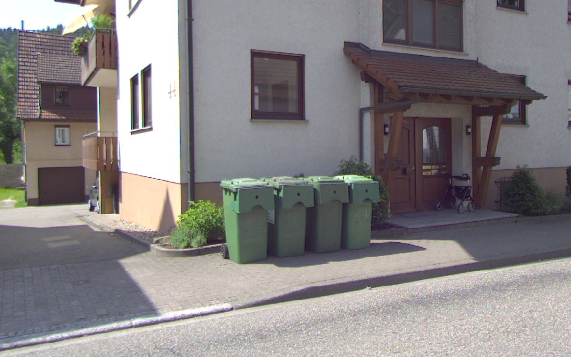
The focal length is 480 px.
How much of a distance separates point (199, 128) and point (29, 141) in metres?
27.0

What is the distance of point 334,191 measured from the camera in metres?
6.93

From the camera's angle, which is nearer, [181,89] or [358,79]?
[181,89]

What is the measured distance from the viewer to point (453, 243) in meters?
7.67

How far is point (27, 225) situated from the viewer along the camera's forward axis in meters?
12.4

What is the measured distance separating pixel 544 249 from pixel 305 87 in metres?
4.90

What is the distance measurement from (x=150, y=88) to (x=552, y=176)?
10838mm

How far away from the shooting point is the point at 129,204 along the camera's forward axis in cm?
1197

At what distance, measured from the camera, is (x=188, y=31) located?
26.3 feet

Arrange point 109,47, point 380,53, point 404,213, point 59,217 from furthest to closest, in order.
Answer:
point 59,217 → point 109,47 → point 404,213 → point 380,53

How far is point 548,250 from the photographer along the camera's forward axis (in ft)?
25.2

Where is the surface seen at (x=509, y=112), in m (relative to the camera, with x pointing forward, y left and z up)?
(12.60, -5.98, 1.70)

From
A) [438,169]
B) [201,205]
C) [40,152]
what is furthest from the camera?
[40,152]

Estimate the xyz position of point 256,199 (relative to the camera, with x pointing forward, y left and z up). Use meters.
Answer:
(6.31, 0.38, -0.26)

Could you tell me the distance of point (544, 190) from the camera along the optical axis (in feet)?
38.5

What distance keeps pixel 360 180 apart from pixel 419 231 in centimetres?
200

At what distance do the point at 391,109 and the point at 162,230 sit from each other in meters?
4.91

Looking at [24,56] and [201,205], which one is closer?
[201,205]

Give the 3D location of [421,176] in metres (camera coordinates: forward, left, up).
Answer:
(10.84, -3.10, 0.05)

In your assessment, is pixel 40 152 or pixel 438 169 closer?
pixel 438 169

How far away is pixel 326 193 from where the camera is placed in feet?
22.6

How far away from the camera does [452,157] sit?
36.3 ft

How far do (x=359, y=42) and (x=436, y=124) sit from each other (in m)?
3.24
